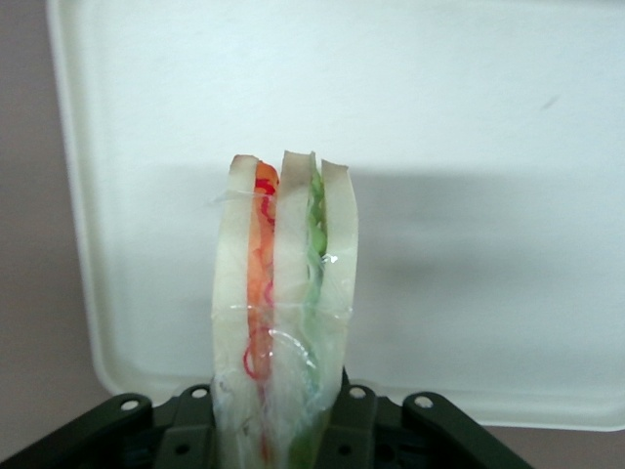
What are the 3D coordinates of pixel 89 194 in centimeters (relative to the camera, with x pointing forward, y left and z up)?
(22.4, 13.5, 2.7)

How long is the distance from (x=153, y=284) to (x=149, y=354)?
0.05m

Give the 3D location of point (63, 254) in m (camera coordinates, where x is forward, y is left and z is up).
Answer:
(0.236, 0.158, -0.009)

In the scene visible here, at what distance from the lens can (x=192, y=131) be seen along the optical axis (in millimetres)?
213

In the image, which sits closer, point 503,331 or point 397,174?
point 397,174

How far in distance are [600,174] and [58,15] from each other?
0.31 m

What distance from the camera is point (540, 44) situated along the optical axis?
19.8 centimetres

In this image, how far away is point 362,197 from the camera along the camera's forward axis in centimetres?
22.2

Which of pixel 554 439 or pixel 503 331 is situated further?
pixel 554 439

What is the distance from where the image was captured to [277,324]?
0.11m

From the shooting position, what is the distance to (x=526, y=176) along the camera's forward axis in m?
0.22

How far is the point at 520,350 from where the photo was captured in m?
0.25

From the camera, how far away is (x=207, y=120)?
0.21 meters

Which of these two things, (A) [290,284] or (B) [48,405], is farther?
(B) [48,405]

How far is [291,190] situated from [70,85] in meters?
0.17

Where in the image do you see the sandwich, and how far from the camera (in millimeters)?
(283, 322), 106 millimeters

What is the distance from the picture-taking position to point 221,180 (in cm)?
22.1

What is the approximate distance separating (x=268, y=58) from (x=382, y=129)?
2.85 inches
